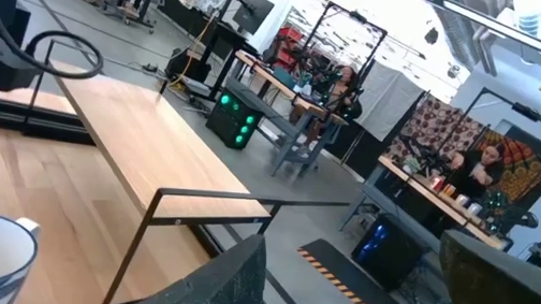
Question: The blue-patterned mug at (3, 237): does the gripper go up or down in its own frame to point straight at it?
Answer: down

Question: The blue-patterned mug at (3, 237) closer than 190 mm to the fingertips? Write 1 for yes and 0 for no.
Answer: 0

